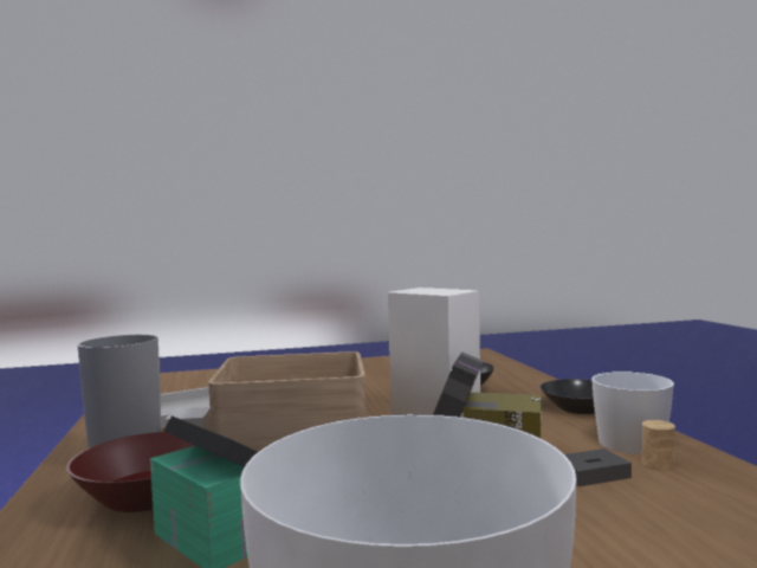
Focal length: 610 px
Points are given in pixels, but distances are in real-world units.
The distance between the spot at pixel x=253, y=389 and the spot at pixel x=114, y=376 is 15.7 centimeters.
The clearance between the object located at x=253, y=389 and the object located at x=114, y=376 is 6.8 centimeters.
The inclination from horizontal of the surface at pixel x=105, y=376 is 89 degrees.
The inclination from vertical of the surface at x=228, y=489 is 0 degrees.
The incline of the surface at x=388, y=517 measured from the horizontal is 76 degrees.
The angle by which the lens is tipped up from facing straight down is 85 degrees.
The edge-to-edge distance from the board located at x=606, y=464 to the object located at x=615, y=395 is 4.0 centimeters.
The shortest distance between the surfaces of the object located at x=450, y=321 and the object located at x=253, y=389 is 3.9 centimeters.
